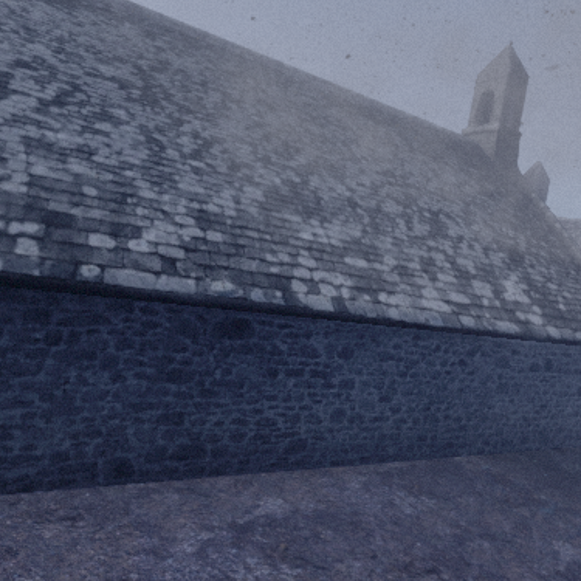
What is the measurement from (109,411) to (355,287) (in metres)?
4.57

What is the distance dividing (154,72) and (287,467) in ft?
28.7

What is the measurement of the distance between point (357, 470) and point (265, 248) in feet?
14.7

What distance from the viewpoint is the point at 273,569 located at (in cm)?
648

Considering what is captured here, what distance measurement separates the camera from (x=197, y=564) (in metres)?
6.38

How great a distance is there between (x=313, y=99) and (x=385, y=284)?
22.5 ft

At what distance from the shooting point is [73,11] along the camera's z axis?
11314mm

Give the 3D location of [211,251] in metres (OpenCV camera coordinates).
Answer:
(-1.26, -0.68, 8.36)

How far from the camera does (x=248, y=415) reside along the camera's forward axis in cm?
860

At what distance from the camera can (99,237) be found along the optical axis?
7556 mm

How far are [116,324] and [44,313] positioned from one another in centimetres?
91

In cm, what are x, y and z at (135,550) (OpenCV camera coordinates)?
(-178, 304, 649)

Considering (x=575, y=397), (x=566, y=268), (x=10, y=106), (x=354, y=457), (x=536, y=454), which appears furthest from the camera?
(x=566, y=268)

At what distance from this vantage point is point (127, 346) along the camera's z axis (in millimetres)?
7557

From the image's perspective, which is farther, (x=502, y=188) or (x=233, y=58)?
(x=502, y=188)

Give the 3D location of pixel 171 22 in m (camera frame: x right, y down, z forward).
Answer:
(-3.09, -7.07, 12.82)

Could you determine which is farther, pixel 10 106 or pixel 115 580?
pixel 10 106

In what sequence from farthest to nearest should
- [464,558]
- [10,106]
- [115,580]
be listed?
[10,106] → [464,558] → [115,580]

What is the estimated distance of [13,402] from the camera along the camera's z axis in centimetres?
708

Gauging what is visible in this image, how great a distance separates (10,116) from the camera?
8.24 meters

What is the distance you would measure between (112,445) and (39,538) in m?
1.46

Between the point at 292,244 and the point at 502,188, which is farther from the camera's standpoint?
the point at 502,188

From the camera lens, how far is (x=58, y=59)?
9.83m
